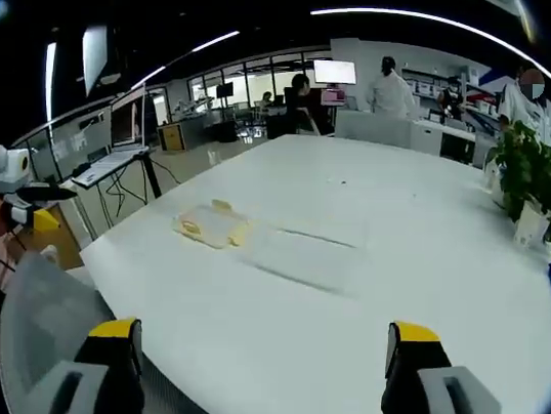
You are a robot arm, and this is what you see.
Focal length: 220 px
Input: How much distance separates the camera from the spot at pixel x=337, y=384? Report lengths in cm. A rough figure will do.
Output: It's roughly 16 centimetres from the lens.
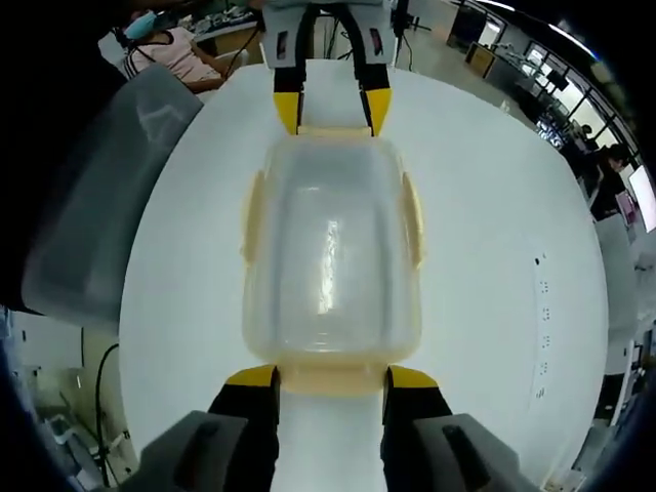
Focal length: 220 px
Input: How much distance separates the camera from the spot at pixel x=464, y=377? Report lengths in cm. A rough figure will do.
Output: It's roughly 17 centimetres from the lens.
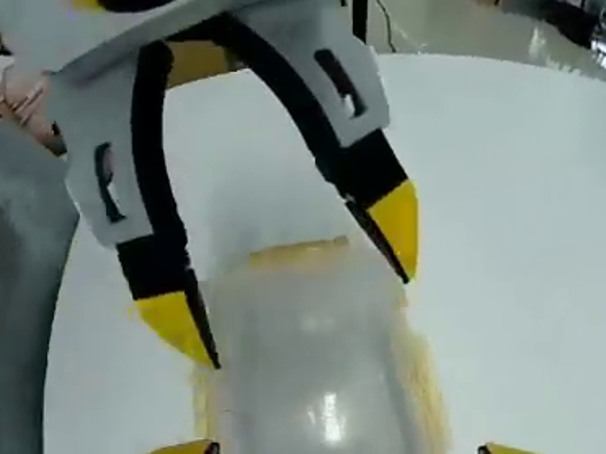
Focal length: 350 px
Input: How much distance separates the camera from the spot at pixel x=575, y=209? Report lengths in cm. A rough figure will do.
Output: It's roughly 28 centimetres from the lens.
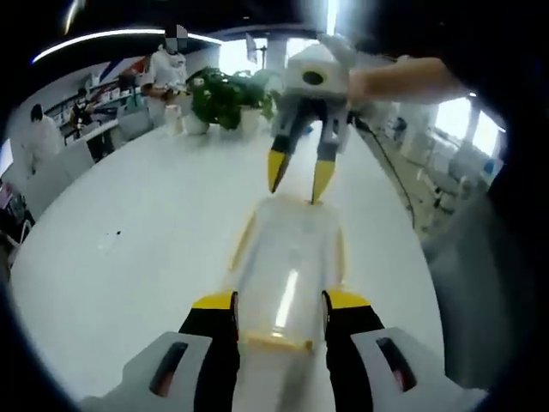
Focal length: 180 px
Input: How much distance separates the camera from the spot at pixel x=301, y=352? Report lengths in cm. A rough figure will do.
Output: It's roughly 15 centimetres from the lens.
